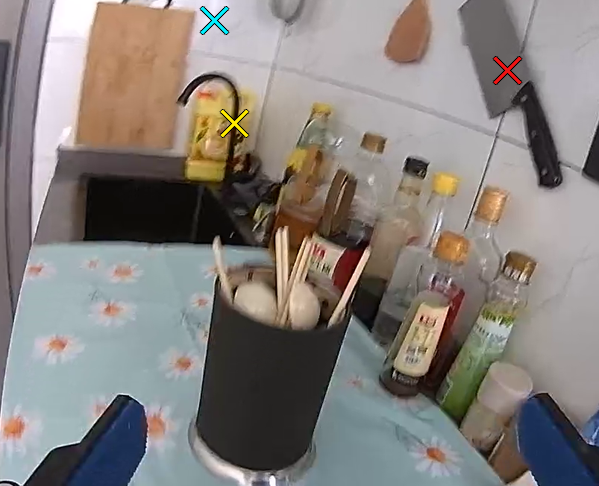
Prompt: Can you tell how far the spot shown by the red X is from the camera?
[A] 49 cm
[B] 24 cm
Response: [A] 49 cm

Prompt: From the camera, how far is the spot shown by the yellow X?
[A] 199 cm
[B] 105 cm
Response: [B] 105 cm

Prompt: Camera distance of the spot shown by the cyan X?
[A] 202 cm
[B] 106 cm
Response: [B] 106 cm

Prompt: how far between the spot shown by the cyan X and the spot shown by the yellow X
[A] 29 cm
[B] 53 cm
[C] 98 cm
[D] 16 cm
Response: [A] 29 cm

